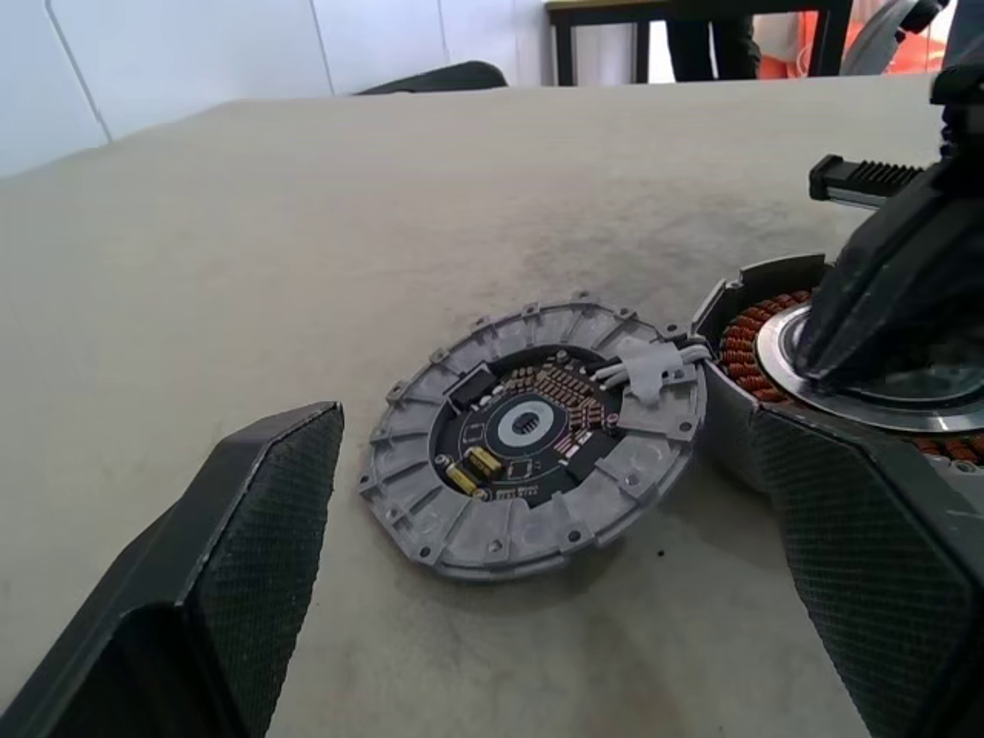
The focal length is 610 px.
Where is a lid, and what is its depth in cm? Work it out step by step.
Location: (514, 462)
Edges: (394, 540), (685, 328)
Span in the image = √((685 − 394)² + (540 − 328)²) = 360 px
True span ≈ 9.7 cm
Depth = focal length × true span ÷ span in the image = 610 × 9.7 ÷ 360 = 16.4 cm
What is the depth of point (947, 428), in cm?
13.6
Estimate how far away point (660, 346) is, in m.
0.168
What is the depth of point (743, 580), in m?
0.135
